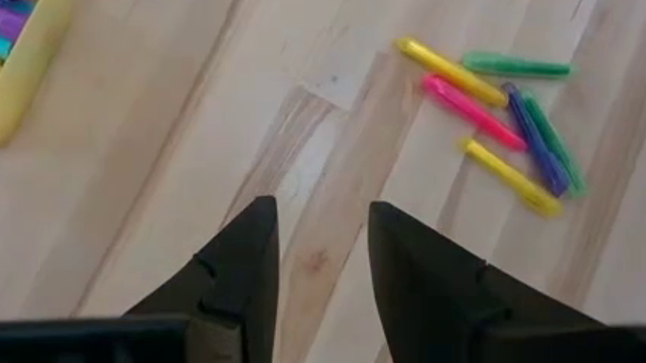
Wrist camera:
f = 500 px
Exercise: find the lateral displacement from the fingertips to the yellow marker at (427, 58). The side-to-side move that centers the gripper on the yellow marker at (427, 58) is 87 mm right.
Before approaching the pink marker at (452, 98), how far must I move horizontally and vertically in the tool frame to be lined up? Aligning the claw with the pink marker at (452, 98) in gripper coordinates takes 104 mm right and 37 mm down.
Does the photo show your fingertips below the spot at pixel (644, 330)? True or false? False.
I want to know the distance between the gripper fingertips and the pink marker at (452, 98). The straight-line distance between the gripper tips and the pink marker at (452, 98) is 257 mm.
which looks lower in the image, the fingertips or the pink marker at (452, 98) In the image, the fingertips appear lower than the pink marker at (452, 98).
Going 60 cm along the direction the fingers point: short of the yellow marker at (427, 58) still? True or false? false
